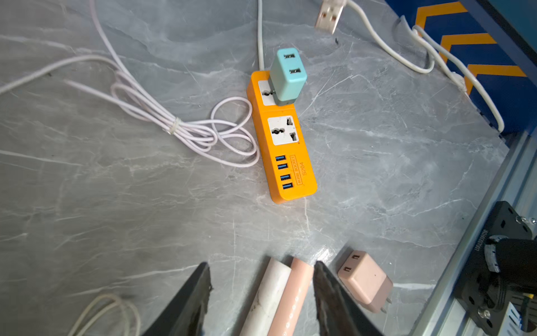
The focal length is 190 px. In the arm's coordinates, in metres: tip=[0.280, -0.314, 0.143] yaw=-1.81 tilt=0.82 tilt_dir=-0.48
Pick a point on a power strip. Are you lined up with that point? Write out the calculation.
Power strip: at (291, 181)
Where the gripper would land if lowered vertically: (234, 250)
Error right in the picture ~ 0.057 m
Error up in the picture ~ 0.069 m
Picture right, in the arm's axes = (cos(yaw), sin(yaw)) = (cos(-1.81), sin(-1.81)) = (-0.237, -0.972)
Picture up, in the arm's axes = (-sin(yaw), cos(yaw)) = (0.972, -0.237)
Move = error right * picture right + error up * picture up = 0.057 * (-0.237, -0.972) + 0.069 * (0.972, -0.237) = (0.054, -0.072) m
New position = tip + move = (0.280, -0.314) + (0.054, -0.072) = (0.334, -0.386) m
Length of the move = sqrt(0.054**2 + (-0.072)**2) = 0.090 m
Lined up (within 0.02 m)? 0.090 >= 0.02, so no
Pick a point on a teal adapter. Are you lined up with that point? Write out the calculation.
Teal adapter: at (288, 77)
Where the gripper would land if lowered vertically: (234, 250)
Error right in the picture ~ 0.039 m
Error up in the picture ~ 0.160 m
Picture right, in the arm's axes = (cos(yaw), sin(yaw)) = (cos(-1.81), sin(-1.81)) = (-0.237, -0.972)
Picture up, in the arm's axes = (-sin(yaw), cos(yaw)) = (0.972, -0.237)
Move = error right * picture right + error up * picture up = 0.039 * (-0.237, -0.972) + 0.160 * (0.972, -0.237) = (0.146, -0.076) m
New position = tip + move = (0.280, -0.314) + (0.146, -0.076) = (0.426, -0.390) m
Length of the move = sqrt(0.146**2 + (-0.076)**2) = 0.165 m
Lined up (within 0.02 m)? 0.165 >= 0.02, so no
